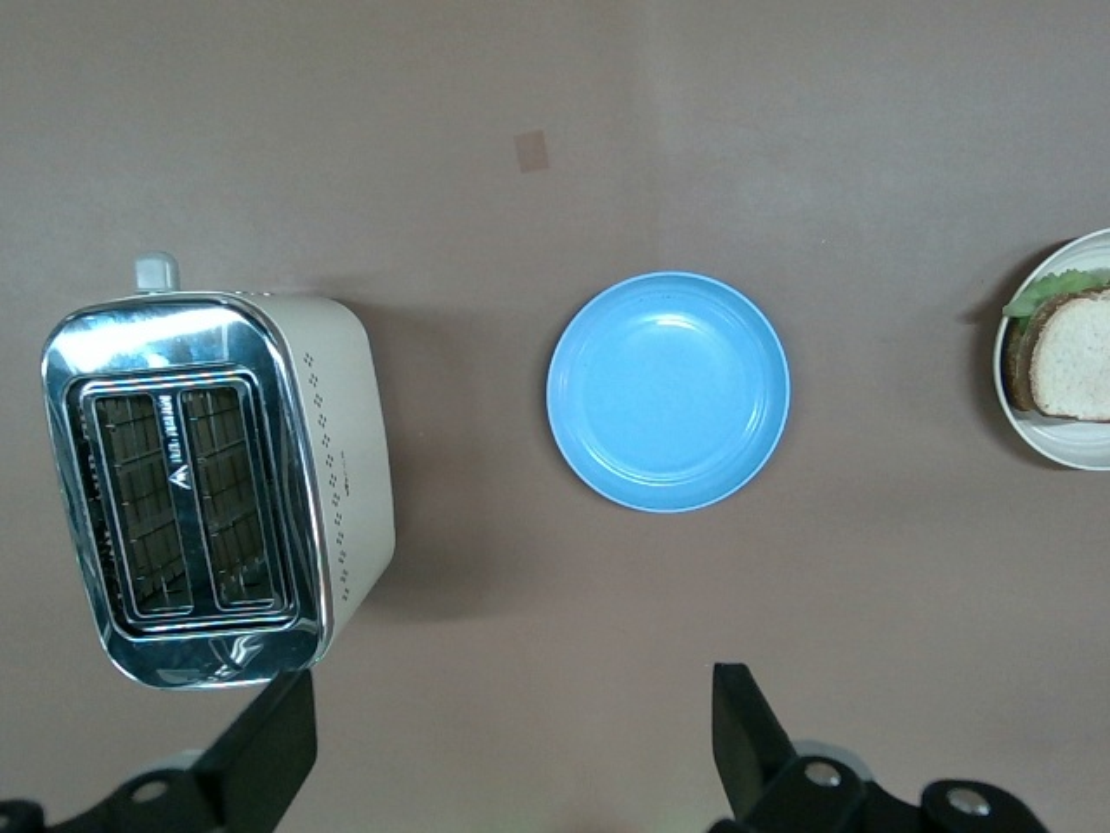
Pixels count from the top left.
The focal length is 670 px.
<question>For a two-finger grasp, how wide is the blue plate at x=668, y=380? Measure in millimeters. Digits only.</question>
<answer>200</answer>
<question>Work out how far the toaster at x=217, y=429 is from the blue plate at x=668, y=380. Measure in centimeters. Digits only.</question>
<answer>34.0</answer>
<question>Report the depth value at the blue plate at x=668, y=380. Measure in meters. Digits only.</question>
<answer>0.564</answer>
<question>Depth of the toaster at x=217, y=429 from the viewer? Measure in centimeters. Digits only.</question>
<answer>41.5</answer>
